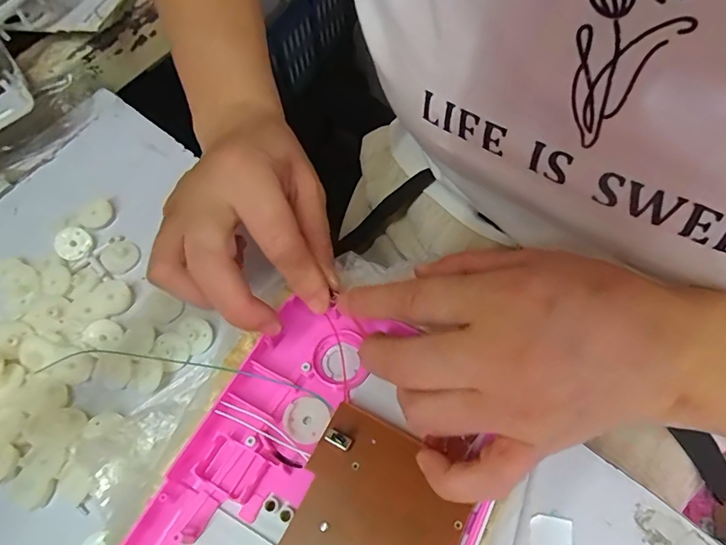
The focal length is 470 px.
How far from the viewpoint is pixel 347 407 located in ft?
0.742

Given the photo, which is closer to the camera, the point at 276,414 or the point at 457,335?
the point at 457,335

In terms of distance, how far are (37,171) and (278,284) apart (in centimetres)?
22.1

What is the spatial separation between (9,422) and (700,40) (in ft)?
1.184

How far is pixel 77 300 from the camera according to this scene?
0.986 feet

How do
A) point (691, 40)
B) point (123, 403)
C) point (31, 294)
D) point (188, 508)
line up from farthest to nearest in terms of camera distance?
point (31, 294), point (123, 403), point (188, 508), point (691, 40)

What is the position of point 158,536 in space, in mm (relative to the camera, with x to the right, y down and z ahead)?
(-92, 118, 206)

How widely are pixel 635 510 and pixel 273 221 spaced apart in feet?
0.761

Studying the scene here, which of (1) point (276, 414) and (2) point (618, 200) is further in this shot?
(1) point (276, 414)

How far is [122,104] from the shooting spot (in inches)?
15.27

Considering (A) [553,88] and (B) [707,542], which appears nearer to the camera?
(A) [553,88]

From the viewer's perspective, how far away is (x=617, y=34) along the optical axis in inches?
6.42

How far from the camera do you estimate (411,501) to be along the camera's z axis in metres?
0.206

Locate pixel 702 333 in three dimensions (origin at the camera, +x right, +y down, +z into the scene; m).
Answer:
(0.134, 0.024, 0.186)

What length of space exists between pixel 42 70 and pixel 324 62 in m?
0.698

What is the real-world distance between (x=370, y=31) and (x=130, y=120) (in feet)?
0.773

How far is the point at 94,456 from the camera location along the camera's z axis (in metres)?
0.251

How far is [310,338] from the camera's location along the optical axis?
0.256 metres

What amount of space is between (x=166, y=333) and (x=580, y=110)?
0.250 m

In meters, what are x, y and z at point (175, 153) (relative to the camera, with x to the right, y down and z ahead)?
(-0.143, -0.090, 0.361)

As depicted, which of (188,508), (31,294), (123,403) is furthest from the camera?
(31,294)

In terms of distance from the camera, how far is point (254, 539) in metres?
0.210

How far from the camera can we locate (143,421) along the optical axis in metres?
0.260
